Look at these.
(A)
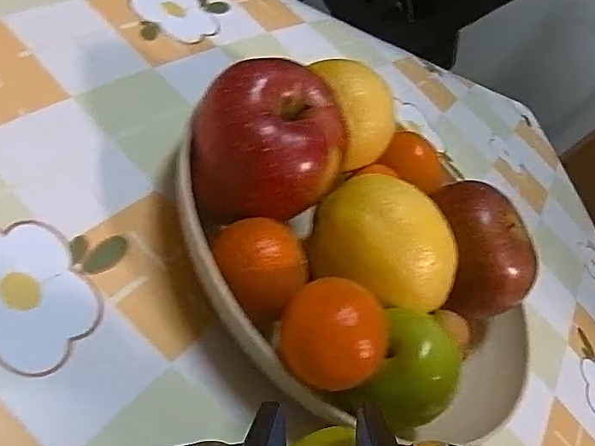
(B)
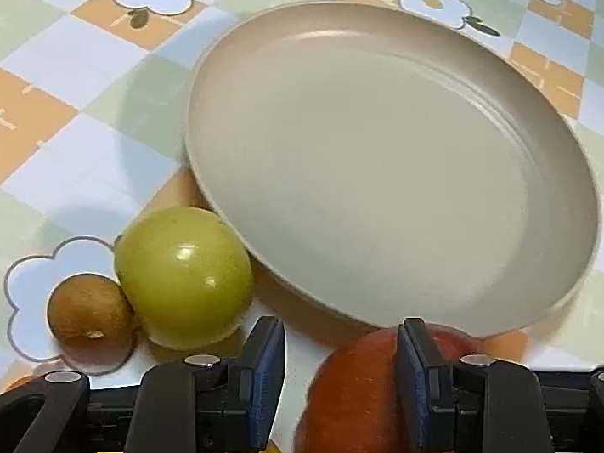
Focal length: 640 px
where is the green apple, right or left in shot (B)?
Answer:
Left
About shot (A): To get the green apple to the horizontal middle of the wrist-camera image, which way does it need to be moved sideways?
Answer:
Left
